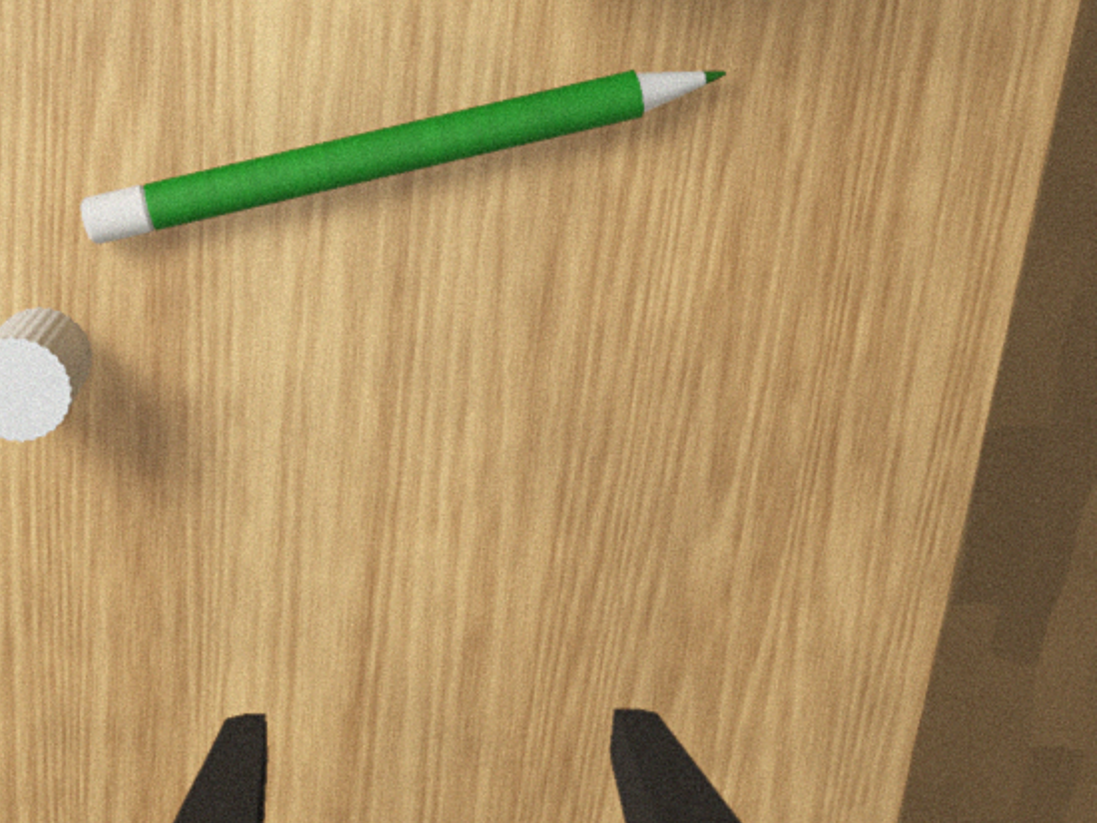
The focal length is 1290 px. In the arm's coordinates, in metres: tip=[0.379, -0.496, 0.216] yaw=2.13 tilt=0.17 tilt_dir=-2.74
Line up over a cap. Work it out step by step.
Cap: at (26, 375)
Spot straight below the gripper: (360, 318)
Error right in the image ≈ -0.074 m
Error up in the image ≈ -0.005 m
Image right, in the arm's axes = (cos(yaw), sin(yaw)) = (cos(2.13), sin(2.13)) = (-0.531, 0.848)
Image up, in the arm's axes = (-sin(yaw), cos(yaw)) = (-0.848, -0.531)
Move = error right × image right + error up × image up = -0.074 × (-0.531, 0.848) + (-0.005) × (-0.848, -0.531) = (0.044, -0.060) m
Target = tip + move = (0.379, -0.496) + (0.044, -0.060) = (0.423, -0.556) m
Length of the move = √(0.044² + (-0.060)²) = 0.074 m
Lined up before moving (within 0.02 m)? 0.074 ≥ 0.02, so no
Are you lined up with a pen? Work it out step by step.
Pen: at (383, 152)
Spot straight below the gripper: (360, 318)
Error right in the image ≈ 0.005 m
Error up in the image ≈ 0.040 m
Image right, in the arm's axes = (cos(yaw), sin(yaw)) = (cos(2.13), sin(2.13)) = (-0.531, 0.848)
Image up, in the arm's axes = (-sin(yaw), cos(yaw)) = (-0.848, -0.531)
Move = error right × image right + error up × image up = 0.005 × (-0.531, 0.848) + 0.040 × (-0.848, -0.531) = (-0.037, -0.017) m
Target = tip + move = (0.379, -0.496) + (-0.037, -0.017) = (0.342, -0.513) m
Length of the move = √((-0.037)² + (-0.017)²) = 0.041 m
Lined up (within 0.02 m)? 0.041 ≥ 0.02, so no
